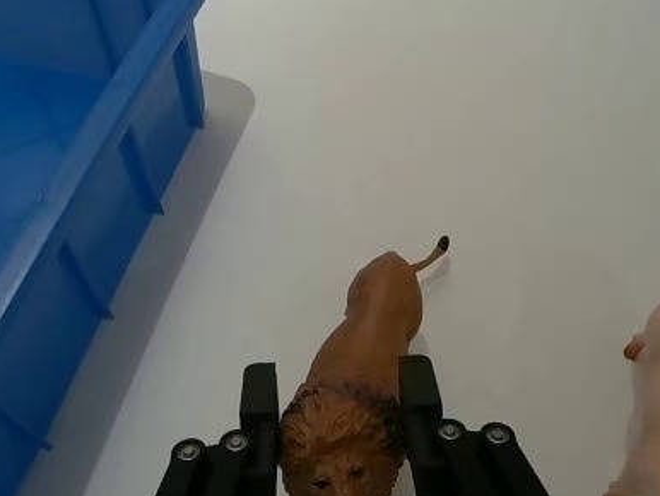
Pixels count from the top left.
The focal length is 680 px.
At which pixel can you see the reddish-brown doll, and how far away, in millimeters? Answer "missing" if you can't see it. -> 368,370, 161 millimetres
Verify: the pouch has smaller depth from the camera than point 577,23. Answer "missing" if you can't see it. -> missing
What's the camera depth reading for the white table located at 493,79? Answer "missing" if you can't see it. -> 310 millimetres
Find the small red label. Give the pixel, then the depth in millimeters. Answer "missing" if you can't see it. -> missing
Say the depth of point 513,395. -> 227 millimetres
